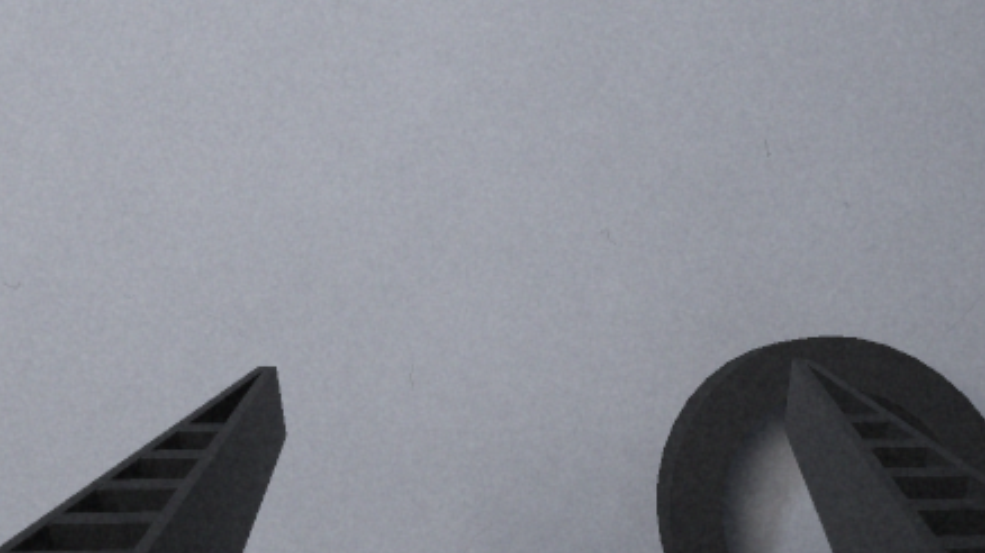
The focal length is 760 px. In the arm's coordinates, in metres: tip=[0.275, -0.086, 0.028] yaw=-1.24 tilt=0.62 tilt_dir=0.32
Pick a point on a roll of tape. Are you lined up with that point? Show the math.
Roll of tape: at (696, 509)
Spot straight below the gripper: (532, 392)
Gap right in the picture ≈ 0.048 m
Gap up in the picture ≈ -0.035 m
Picture right, in the arm's axes = (cos(yaw), sin(yaw)) = (cos(-1.24), sin(-1.24)) = (0.325, -0.946)
Picture up, in the arm's axes = (-sin(yaw), cos(yaw)) = (0.946, 0.325)
Move = gap right * picture right + gap up * picture up = 0.048 * (0.325, -0.946) + (-0.035) * (0.946, 0.325) = (-0.018, -0.057) m
Target = tip + move = (0.275, -0.086) + (-0.018, -0.057) = (0.257, -0.143) m
Distance to move = sqrt((-0.018)^2 + (-0.057)^2) = 0.060 m
Lined up (within 0.02 m)? 0.060 >= 0.02, so no
